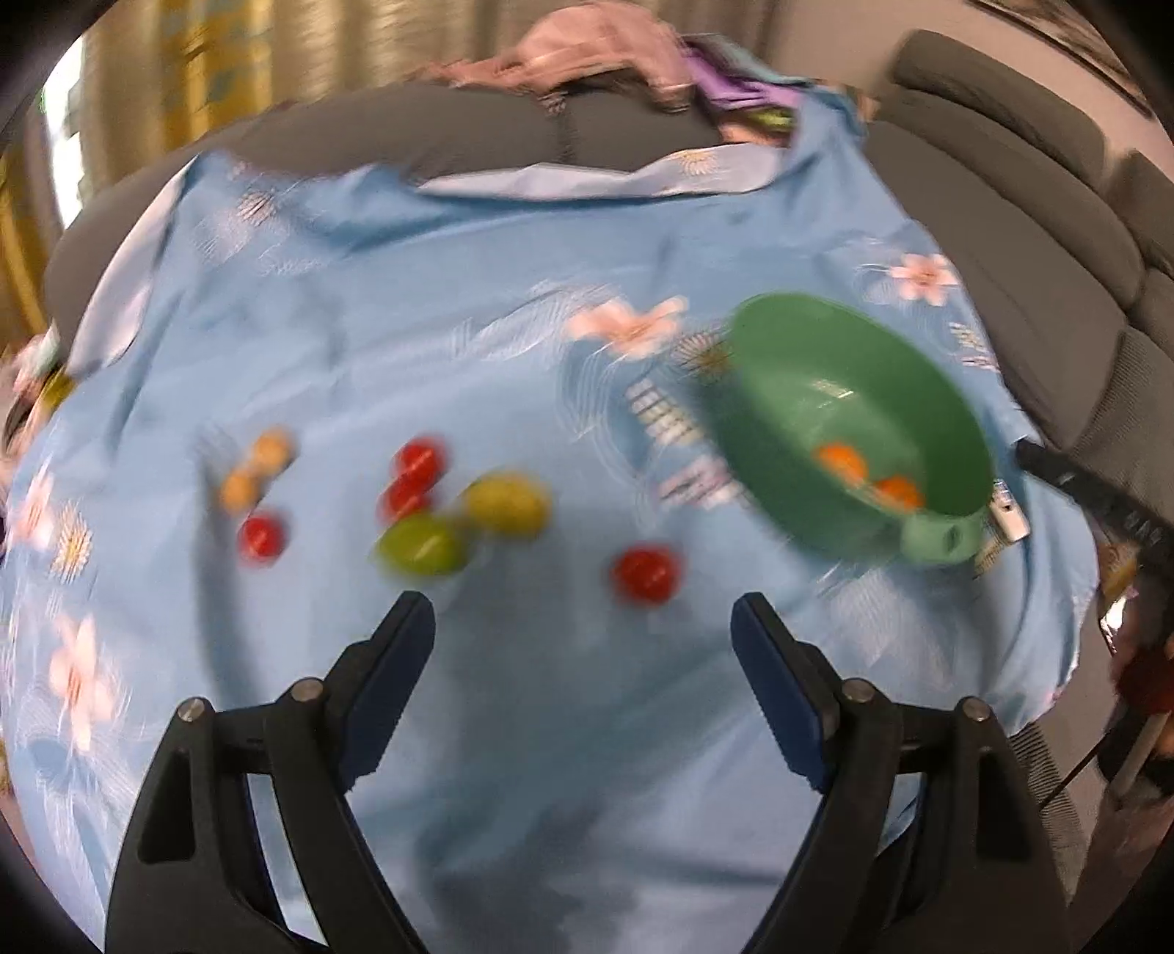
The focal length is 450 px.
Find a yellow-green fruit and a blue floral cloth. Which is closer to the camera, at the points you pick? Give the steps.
Yellow-green fruit: pixel (503, 501), depth ≈ 21.5 cm
Blue floral cloth: pixel (585, 780), depth ≈ 15.8 cm
Compare the depths: 15.8 < 21.5
Closer to the camera: blue floral cloth
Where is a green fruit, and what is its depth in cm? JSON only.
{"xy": [422, 544], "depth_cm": 19.7}
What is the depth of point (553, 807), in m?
0.15
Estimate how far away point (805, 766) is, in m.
0.06
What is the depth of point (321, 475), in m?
0.24
